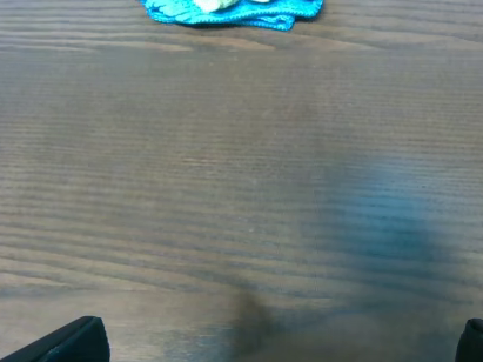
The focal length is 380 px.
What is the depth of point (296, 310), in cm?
18.1
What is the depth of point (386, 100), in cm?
24.4
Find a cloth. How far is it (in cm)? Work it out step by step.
Pixel: (256, 13)
Edges: (147, 10), (319, 10)
Size in pixels = 319 − 147 = 172 px
True size ≈ 13.0 cm
Distance from the camera = focal length × true size / size in pixels = 380 × 13.0 / 172 = 28.7 cm
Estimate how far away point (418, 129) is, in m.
0.230
